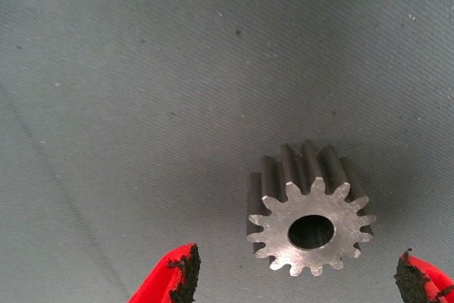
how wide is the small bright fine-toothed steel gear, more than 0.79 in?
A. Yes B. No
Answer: A
